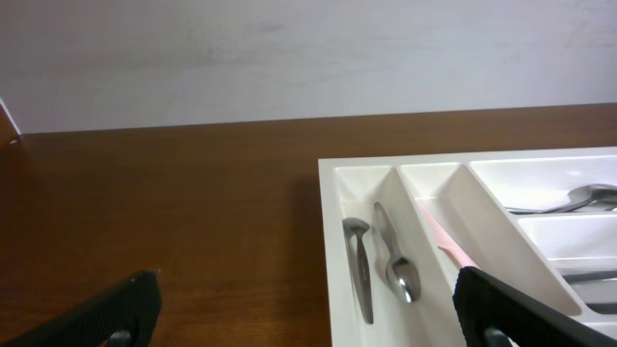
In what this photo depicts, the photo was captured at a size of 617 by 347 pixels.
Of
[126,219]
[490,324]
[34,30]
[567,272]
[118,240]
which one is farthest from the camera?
[34,30]

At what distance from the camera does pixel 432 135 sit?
535 mm

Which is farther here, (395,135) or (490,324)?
(395,135)

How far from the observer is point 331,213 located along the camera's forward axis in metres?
0.303

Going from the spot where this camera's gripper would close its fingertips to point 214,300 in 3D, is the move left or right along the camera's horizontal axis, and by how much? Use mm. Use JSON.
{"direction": "left", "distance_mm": 86}

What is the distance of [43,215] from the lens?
39.7 cm

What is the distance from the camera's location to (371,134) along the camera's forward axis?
54.8 cm

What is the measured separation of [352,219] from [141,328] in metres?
0.292

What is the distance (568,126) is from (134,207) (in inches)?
27.74

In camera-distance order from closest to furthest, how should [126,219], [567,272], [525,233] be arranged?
[525,233] → [567,272] → [126,219]

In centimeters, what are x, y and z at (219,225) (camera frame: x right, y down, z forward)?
(-10.7, 6.0, 36.9)

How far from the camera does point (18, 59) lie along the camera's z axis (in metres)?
0.531

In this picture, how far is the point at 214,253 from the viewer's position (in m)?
0.332

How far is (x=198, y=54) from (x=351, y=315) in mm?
502

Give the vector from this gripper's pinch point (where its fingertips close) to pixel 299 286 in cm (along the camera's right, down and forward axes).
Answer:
(-0.9, 7.2, 19.9)

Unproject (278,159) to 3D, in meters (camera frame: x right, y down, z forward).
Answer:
(-0.049, -0.023, 0.490)

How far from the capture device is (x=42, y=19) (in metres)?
0.505

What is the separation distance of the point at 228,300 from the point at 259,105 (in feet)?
1.302

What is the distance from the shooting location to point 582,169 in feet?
1.239

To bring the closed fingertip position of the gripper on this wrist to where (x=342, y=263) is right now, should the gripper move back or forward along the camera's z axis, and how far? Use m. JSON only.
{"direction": "forward", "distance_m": 0.156}

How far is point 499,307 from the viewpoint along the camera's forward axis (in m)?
0.074

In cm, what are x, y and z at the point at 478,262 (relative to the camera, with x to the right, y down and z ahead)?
(16.6, 8.7, 30.5)

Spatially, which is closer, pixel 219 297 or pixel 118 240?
pixel 219 297

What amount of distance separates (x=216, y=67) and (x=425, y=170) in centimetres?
40.1

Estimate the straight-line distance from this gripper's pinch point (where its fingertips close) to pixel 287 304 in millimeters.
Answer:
202

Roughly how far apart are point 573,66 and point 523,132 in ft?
0.638
